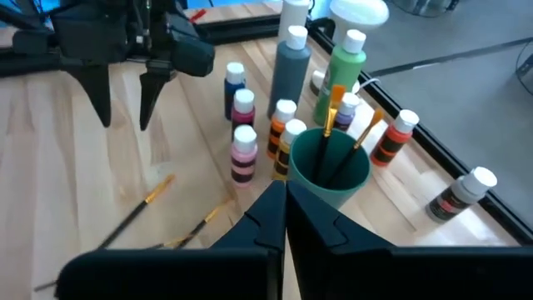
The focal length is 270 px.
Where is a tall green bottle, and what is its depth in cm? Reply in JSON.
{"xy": [348, 57], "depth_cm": 38.5}
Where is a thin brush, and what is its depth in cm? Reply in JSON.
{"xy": [378, 112], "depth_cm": 28.4}
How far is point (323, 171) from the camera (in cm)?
33.7
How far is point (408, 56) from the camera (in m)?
2.318
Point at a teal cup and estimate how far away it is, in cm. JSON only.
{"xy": [354, 175], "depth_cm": 30.3}
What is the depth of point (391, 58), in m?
2.260
